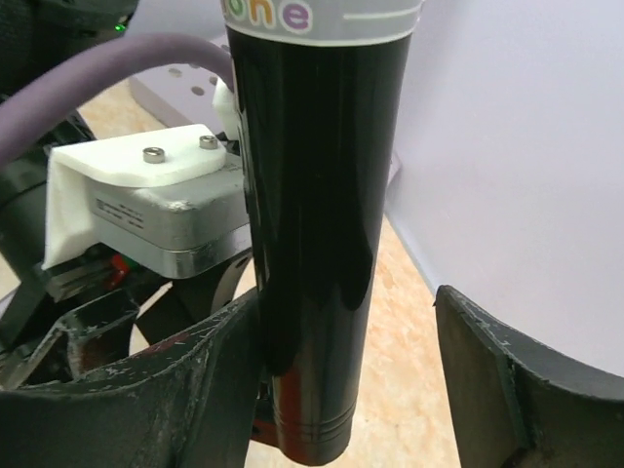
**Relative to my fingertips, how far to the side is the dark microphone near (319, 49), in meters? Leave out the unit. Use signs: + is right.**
-0.004

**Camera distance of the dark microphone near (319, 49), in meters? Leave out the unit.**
0.071

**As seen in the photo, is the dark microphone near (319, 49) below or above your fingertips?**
above

